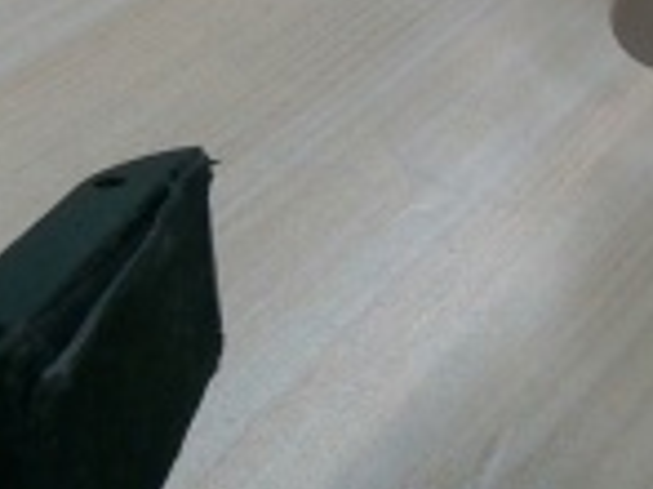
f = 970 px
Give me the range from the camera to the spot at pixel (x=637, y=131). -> Approximately 6.8 in.
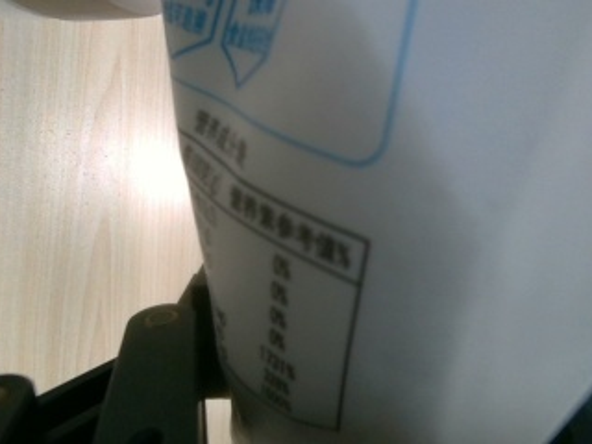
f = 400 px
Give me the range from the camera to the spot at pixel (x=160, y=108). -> Approximately 10.6 in.
